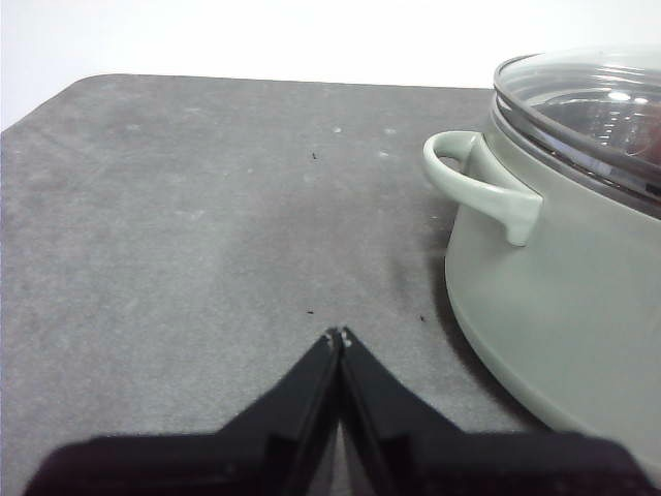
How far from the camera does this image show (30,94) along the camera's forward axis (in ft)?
2.387

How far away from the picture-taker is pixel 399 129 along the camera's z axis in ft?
1.896

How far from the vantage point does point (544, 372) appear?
0.674 feet

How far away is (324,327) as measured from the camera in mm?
293

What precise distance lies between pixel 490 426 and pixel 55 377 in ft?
0.759

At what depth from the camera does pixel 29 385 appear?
248 mm

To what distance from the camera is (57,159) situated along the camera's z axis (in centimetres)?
47.0

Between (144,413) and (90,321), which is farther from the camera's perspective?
(90,321)

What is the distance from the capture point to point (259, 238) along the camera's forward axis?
1.214 feet

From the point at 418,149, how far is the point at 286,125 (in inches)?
6.51

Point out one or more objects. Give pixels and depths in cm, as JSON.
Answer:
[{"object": "steamer", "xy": [558, 280], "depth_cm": 19.0}]

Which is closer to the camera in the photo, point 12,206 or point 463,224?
point 463,224

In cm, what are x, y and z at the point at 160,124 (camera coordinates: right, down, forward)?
(-21.0, -14.7, 55.8)

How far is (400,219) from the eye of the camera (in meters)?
0.403

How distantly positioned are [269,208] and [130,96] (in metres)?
0.359

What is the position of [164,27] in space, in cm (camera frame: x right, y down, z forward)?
(-25.2, -32.2, 68.5)

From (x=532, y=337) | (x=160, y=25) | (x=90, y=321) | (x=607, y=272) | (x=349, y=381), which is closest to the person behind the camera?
(x=349, y=381)

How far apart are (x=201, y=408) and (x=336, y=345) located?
0.509 feet
